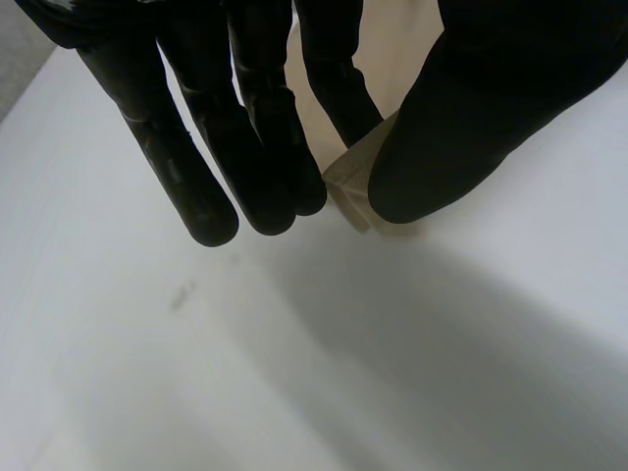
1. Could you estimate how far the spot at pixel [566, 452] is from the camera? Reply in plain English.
0.159 meters, roughly.
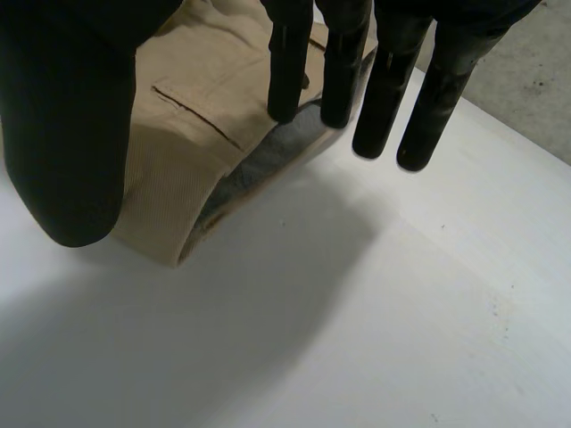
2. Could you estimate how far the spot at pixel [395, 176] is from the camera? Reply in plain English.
0.236 meters, roughly.
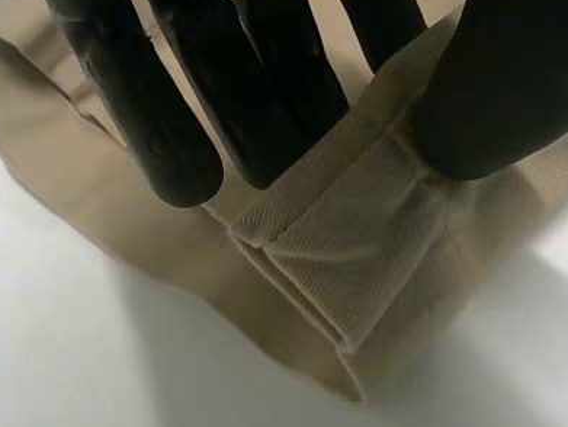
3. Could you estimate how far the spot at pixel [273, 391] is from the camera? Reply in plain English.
0.137 meters, roughly.
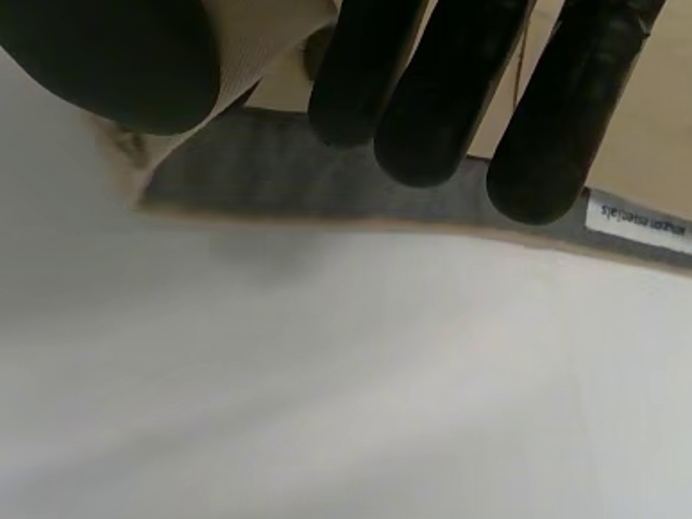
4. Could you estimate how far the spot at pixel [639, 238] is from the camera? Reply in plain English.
0.306 meters, roughly.
